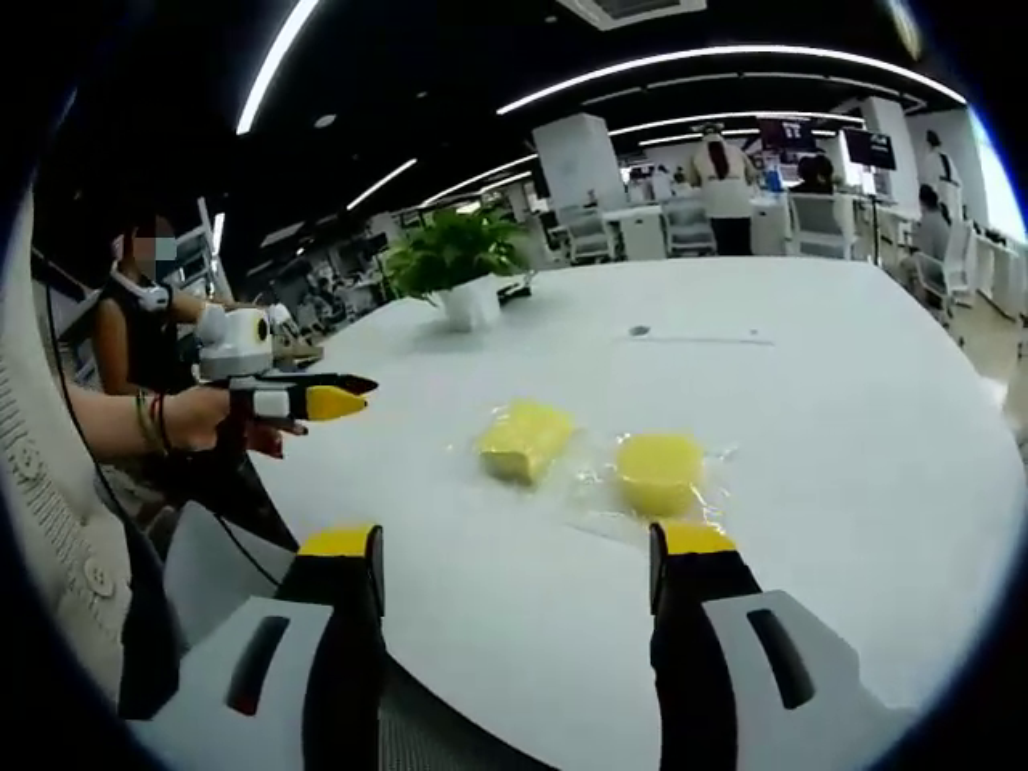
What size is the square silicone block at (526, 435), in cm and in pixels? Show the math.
True size ≈ 9.9 cm
Edges: (496, 475), (549, 407)
Size in the image = √((549 − 496)² + (475 − 407)²) = 86 px
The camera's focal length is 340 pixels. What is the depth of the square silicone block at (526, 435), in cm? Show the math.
Distance = focal length × true size / size in the image = 340 × 9.9 / 86 = 39.1 cm
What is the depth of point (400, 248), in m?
0.80
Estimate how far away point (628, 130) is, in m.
4.59
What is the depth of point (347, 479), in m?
0.45
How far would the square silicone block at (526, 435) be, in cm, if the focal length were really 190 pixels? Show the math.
Distance = focal length × true size / size in the image = 190 × 9.9 / 86 = 21.9 cm
